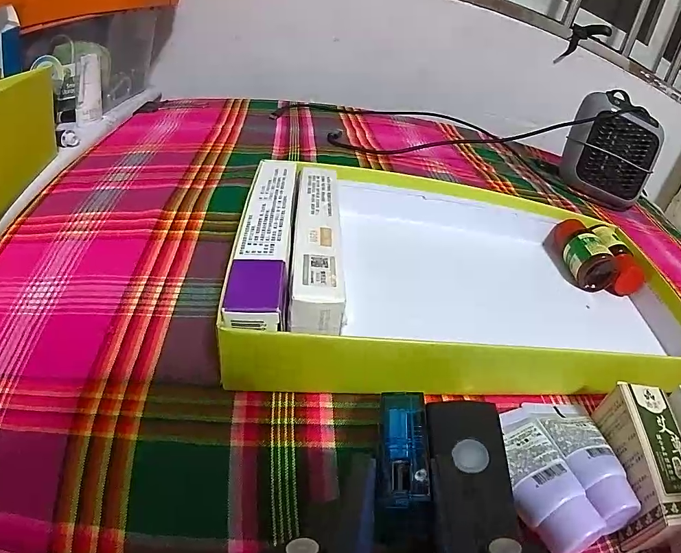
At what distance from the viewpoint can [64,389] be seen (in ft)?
0.490

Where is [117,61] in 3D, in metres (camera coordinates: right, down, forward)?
(-0.304, -0.300, 0.455)

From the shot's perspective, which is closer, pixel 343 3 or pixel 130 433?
pixel 130 433

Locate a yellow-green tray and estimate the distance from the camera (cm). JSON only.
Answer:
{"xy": [463, 366], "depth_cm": 16.0}

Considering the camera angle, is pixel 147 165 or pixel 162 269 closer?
pixel 162 269

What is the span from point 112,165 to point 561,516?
0.393 meters

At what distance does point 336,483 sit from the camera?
0.136 meters

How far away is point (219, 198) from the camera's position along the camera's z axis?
11.13 inches

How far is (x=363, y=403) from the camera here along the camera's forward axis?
0.166m

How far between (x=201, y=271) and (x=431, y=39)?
0.588m

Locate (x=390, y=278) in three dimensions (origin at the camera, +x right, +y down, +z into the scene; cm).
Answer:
(2.8, 0.1, 23.1)

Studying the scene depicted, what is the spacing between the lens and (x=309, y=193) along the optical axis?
22.7cm

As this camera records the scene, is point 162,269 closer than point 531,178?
Yes

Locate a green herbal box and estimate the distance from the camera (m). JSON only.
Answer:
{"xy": [658, 459], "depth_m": 0.119}

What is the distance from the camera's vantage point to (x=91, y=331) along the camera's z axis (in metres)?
0.177

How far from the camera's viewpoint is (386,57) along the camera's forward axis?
62.4 centimetres

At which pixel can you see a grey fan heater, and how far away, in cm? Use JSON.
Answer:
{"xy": [614, 149], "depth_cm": 41.5}

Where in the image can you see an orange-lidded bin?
[86,13]

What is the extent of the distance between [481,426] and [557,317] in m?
0.126

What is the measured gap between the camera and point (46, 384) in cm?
14.9

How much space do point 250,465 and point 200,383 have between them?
43 millimetres
